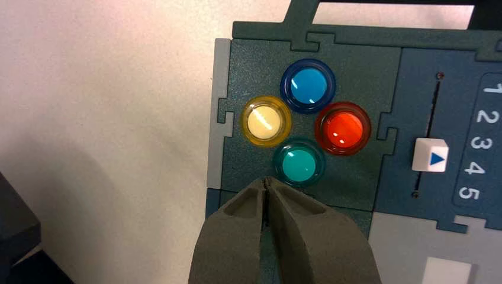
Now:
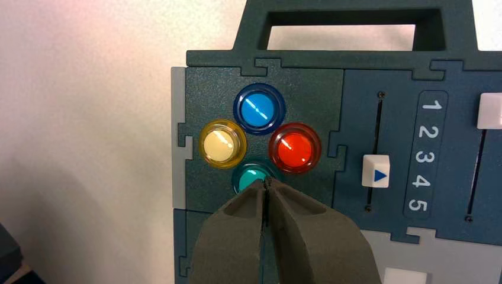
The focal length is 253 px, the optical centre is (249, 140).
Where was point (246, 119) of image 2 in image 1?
[293, 95]
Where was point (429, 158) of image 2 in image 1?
[486, 145]
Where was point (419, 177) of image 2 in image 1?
[473, 164]
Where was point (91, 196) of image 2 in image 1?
[107, 176]
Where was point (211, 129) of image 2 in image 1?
[254, 105]
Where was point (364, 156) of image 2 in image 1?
[417, 139]
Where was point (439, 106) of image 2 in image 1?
[501, 90]
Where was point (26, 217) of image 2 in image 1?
[39, 196]
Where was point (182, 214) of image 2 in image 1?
[216, 194]
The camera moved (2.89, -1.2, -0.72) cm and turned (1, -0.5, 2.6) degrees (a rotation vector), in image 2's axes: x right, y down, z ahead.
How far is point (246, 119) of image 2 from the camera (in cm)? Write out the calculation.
Same point in image 1: (293, 95)
Lens distortion: small
Without the rotation = (293, 95) rotated by (-1, 0.5, -2.6) degrees = (293, 97)
Disparity in x = 293 - 246 = 47 px
Pixels from centre = 293 - 249 = 44 px
Depth = (focal length * move right - pixels from centre * move ahead) / disparity = (253 * 2.89 - 44 * (-0.72)) / 47 = (731.17 - (-31.68)) / 47 = 762.85 / 47 = 16.2 cm
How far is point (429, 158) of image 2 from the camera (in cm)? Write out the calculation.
Same point in image 1: (486, 145)
Lens distortion: small
Without the rotation = (486, 145) rotated by (-1, 0.5, -2.6) degrees = (490, 139)
Disparity in x = 490 - 429 = 61 px
Pixels from centre = 490 - 249 = 241 px
Depth = (focal length * move right - pixels from centre * move ahead) / disparity = (253 * 2.89 - 241 * (-0.72)) / 61 = (731.17 - (-173.52)) / 61 = 904.69 / 61 = 14.8 cm
